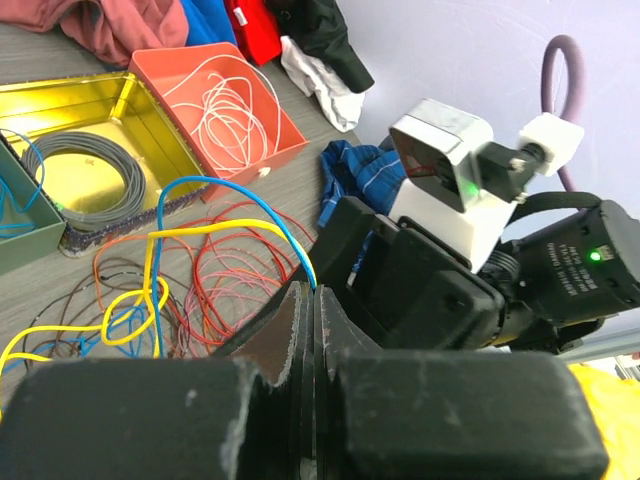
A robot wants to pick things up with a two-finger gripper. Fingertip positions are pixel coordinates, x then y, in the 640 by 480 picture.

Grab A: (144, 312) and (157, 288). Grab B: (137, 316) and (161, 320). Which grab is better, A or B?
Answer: B

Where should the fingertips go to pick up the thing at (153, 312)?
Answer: [[136, 301], [165, 299]]

